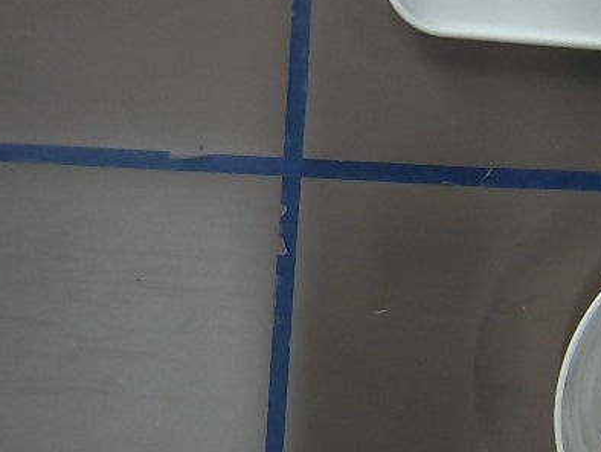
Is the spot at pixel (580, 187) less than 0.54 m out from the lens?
Yes.
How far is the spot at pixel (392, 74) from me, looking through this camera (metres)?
Roughly 0.327 m from the viewpoint.
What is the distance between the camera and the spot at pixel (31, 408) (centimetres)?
About 35.3 cm from the camera.
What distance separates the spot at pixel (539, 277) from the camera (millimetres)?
337 mm from the camera.
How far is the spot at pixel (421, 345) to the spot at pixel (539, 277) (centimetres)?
Estimated: 6.5 cm.
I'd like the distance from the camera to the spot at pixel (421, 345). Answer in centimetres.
34.3 cm or so.
